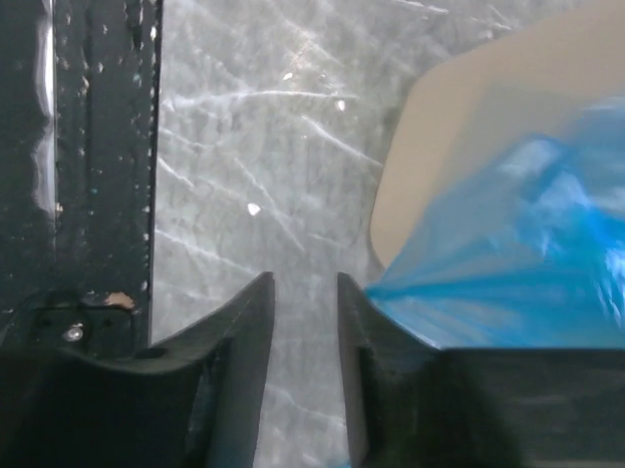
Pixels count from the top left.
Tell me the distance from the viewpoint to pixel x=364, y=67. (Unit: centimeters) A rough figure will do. 31 centimeters.
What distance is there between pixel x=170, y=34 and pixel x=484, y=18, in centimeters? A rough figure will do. 25 centimeters.
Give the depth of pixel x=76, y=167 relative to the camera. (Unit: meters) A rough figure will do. 0.27 meters.
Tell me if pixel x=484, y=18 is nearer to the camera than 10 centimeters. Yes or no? No.
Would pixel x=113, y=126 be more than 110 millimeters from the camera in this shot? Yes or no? Yes.
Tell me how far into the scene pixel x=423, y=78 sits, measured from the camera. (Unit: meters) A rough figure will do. 0.32 meters.
